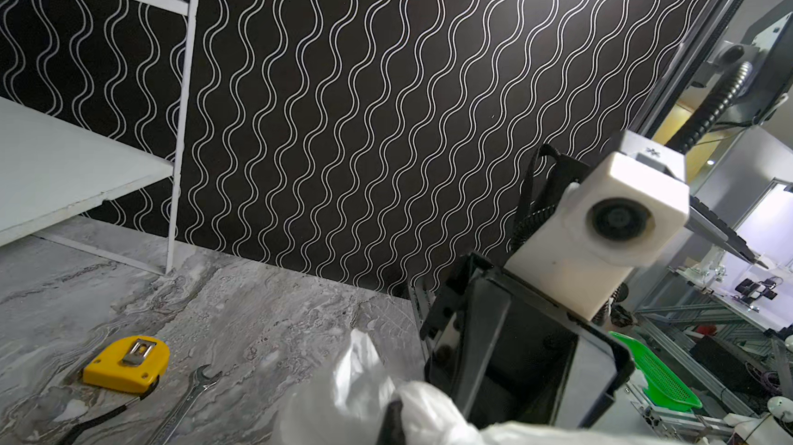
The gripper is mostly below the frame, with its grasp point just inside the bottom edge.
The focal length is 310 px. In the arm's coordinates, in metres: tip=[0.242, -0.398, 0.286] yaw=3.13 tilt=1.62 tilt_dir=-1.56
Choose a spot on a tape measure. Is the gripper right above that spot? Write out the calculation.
Tape measure: pixel (126, 369)
Spot straight below the gripper: (409, 423)
Offset right in the image ≈ -0.212 m
Offset up in the image ≈ 0.179 m
Image right, in the arm's axes = (cos(yaw), sin(yaw)) = (cos(3.13), sin(3.13)) = (-1.000, 0.012)
Image up, in the arm's axes = (-sin(yaw), cos(yaw)) = (-0.012, -1.000)
Move = offset right × image right + offset up × image up = -0.212 × (-1.000, 0.012) + 0.179 × (-0.012, -1.000) = (0.210, -0.182) m
Target = tip + move = (0.242, -0.398) + (0.210, -0.182) = (0.452, -0.580) m
Length of the move = √(0.210² + (-0.182)²) = 0.278 m
Lined up (within 0.02 m)? 0.278 ≥ 0.02, so no
